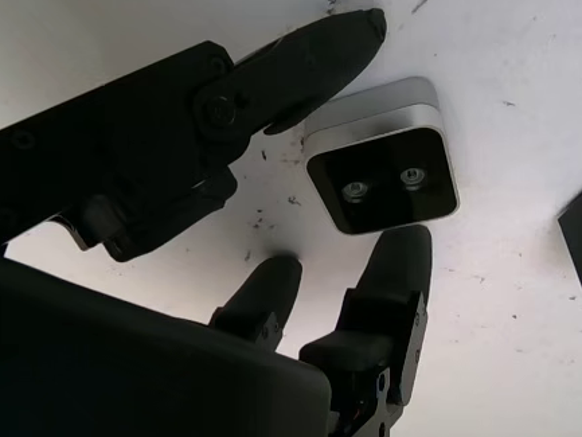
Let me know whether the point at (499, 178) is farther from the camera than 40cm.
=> No
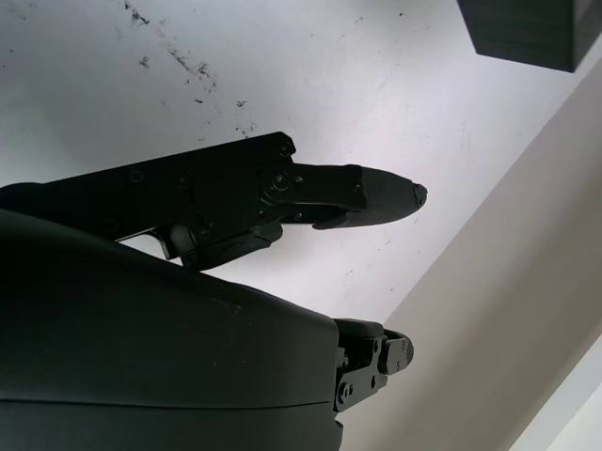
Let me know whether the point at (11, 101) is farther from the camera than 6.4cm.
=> Yes
